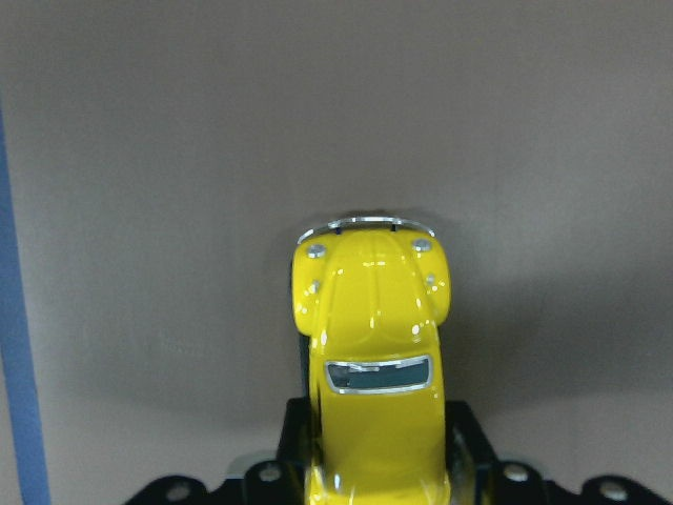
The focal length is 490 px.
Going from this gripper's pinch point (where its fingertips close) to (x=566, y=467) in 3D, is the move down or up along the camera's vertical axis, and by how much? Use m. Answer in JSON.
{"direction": "down", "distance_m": 0.019}

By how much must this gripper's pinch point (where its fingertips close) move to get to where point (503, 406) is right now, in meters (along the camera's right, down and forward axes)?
(0.045, -0.005, 0.009)

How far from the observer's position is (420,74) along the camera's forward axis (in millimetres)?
152

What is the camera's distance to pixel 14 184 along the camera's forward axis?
0.490 ft

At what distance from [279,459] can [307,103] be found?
10.2cm

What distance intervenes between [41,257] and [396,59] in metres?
0.127

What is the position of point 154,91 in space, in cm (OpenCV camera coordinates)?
(-5.7, -4.9, 14.8)

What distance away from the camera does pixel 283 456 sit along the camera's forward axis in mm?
118

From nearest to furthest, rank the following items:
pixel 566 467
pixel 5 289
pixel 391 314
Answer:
1. pixel 391 314
2. pixel 5 289
3. pixel 566 467

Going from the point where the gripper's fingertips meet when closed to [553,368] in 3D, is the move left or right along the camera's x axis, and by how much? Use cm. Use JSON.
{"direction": "right", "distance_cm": 6.2}

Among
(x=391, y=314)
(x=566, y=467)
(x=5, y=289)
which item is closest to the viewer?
(x=391, y=314)

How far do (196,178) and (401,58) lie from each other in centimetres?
7.4

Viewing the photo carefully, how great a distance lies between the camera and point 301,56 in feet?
0.489

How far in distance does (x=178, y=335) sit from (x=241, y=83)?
0.271 ft

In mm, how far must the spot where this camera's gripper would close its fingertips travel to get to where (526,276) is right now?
71

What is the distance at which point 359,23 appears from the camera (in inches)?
5.86

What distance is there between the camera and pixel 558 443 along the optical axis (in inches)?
6.79

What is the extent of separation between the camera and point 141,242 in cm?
15.4

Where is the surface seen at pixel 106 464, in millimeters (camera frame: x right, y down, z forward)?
(-79, 72, 163)

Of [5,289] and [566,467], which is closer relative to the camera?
[5,289]

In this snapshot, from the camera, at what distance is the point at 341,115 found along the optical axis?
15.2cm

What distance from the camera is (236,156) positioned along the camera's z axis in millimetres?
152

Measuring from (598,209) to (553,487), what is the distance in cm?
9.3

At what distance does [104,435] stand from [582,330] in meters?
0.165

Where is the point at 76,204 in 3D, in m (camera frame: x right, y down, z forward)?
(-0.082, -0.015, 0.151)

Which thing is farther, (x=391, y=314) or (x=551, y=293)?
(x=551, y=293)

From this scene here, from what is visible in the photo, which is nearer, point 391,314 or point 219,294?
point 391,314
